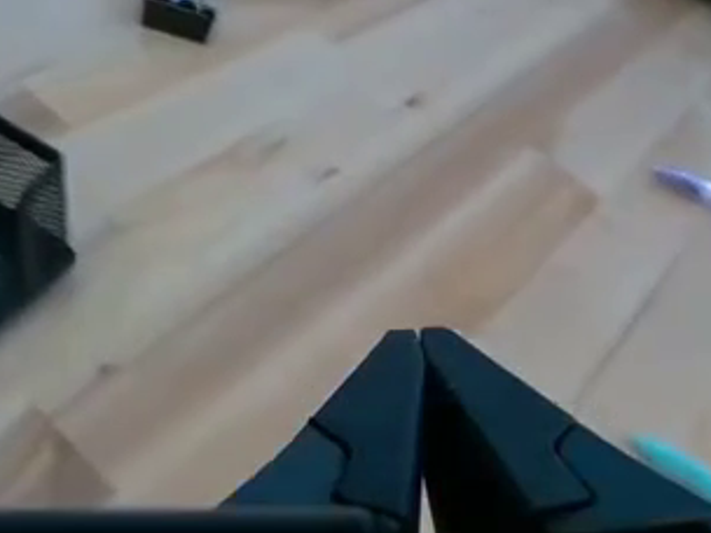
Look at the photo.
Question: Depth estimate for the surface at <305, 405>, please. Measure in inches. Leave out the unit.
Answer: 10.3

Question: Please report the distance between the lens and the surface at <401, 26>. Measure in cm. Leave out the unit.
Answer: 42.3

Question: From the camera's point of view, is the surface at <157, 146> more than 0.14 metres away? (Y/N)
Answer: Y

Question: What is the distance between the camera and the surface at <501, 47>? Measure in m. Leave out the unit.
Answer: 0.437

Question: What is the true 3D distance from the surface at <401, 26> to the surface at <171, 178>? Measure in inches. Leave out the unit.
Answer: 7.2

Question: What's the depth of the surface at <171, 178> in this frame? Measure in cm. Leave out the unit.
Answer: 30.8

